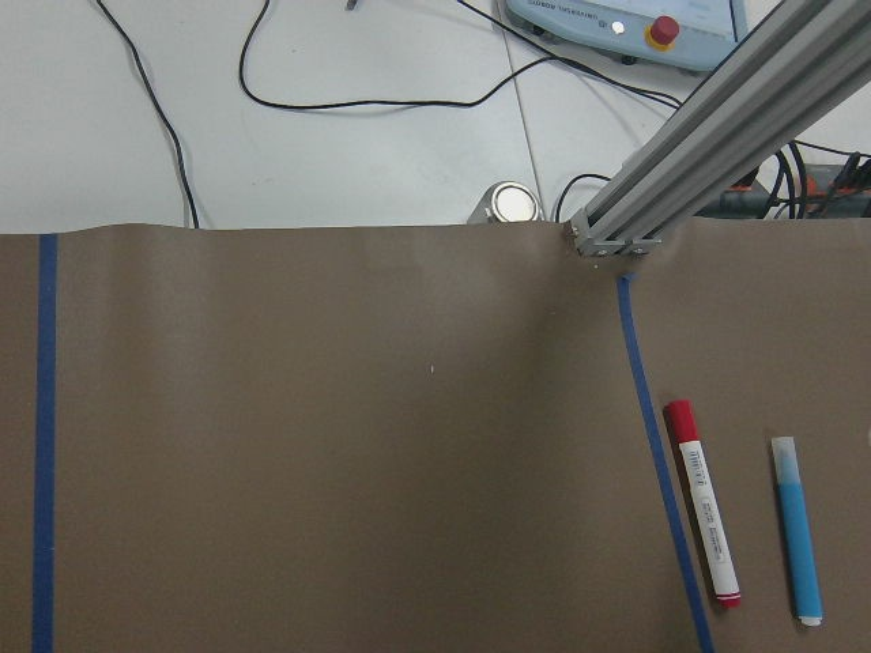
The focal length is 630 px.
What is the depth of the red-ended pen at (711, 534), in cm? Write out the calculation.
Physical span ≈ 14.3 cm
Edges: (676, 402), (731, 607)
Apparent span = √((731 - 676)² + (607 - 402)²) = 212 px
Depth = focal length · physical span / apparent span = 630 · 14.3 / 212 = 42.5 cm
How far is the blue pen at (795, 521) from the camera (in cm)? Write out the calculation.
Physical span ≈ 13.3 cm
Edges: (783, 436), (811, 625)
Apparent span = √((811 - 783)² + (625 - 436)²) = 191 px
Depth = focal length · physical span / apparent span = 630 · 13.3 / 191 = 43.9 cm
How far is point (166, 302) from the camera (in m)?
0.41
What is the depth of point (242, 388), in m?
0.40
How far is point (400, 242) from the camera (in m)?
0.46
